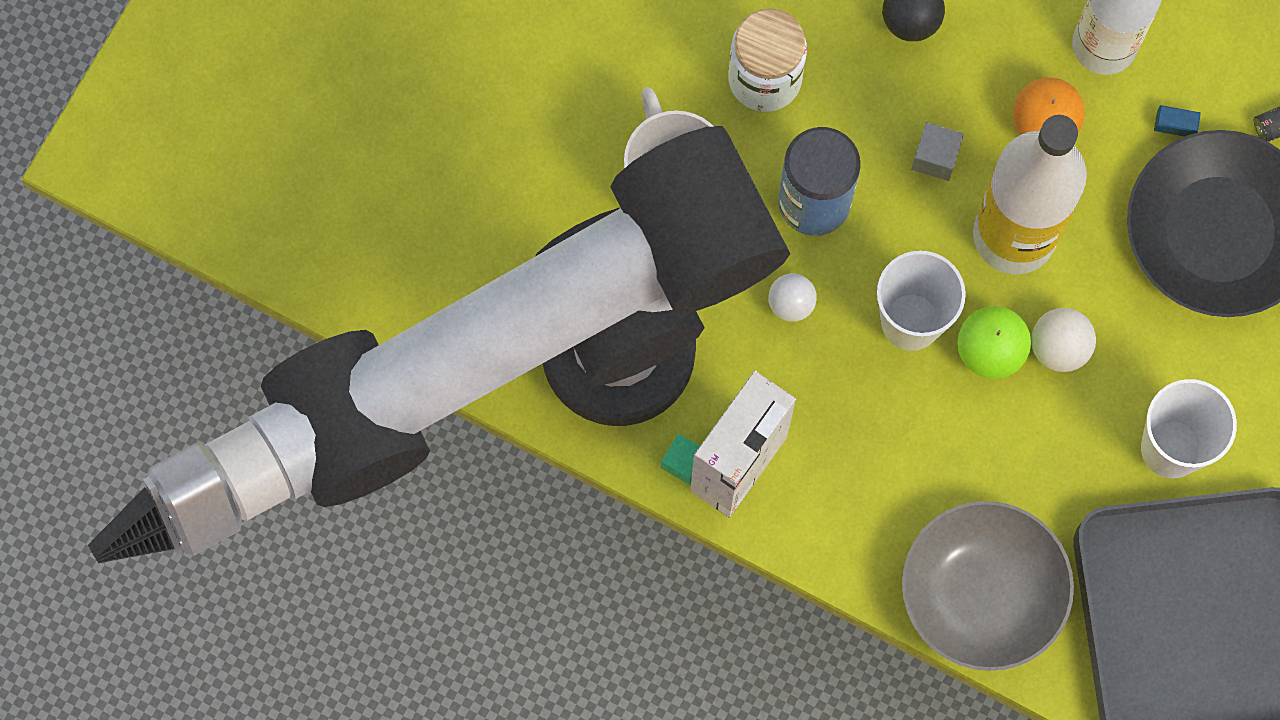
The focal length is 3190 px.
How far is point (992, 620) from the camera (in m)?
2.79
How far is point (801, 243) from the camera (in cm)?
287.0
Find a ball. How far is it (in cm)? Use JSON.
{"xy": [792, 297], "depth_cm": 281.4}
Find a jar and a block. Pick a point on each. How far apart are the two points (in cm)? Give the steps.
Jar: at (767, 60), depth ~ 280.2 cm
Block: at (680, 458), depth ~ 279.3 cm
Gap in the image plane ~ 35.7 cm
Depth gap = 280.2 - 279.3 = 0.9 cm
Straight-line distance = sqrt(gap in the image plane**2 + depth gap**2) = sqrt(35.7**2 + 0.9**2) = 35.7 cm
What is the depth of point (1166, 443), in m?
2.82
